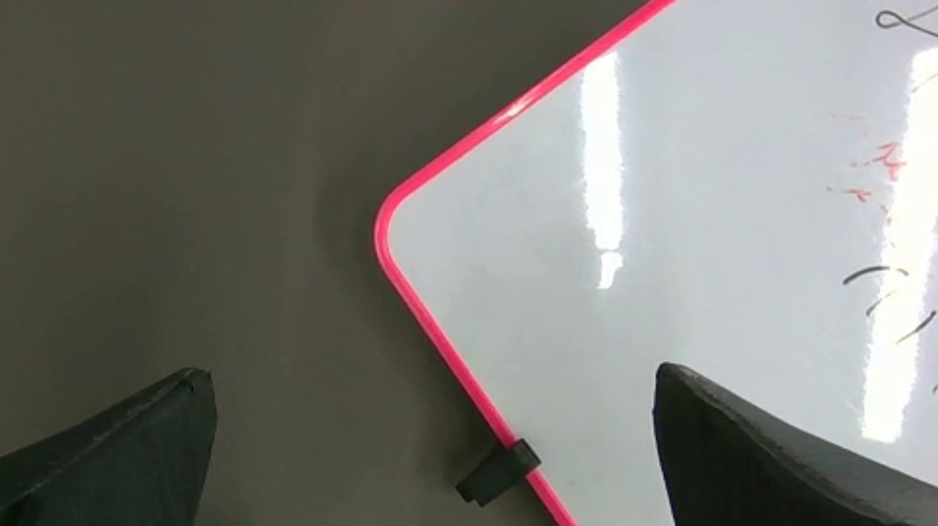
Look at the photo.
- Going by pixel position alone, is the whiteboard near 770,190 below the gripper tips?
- No.
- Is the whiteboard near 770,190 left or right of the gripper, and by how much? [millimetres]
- Estimate: 131 mm to the right.
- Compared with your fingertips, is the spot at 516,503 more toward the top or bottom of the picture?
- The spot at 516,503 is closer to the bottom edge than the fingertips.
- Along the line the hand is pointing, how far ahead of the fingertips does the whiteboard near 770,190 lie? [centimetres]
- The whiteboard near 770,190 is 13.7 cm ahead.
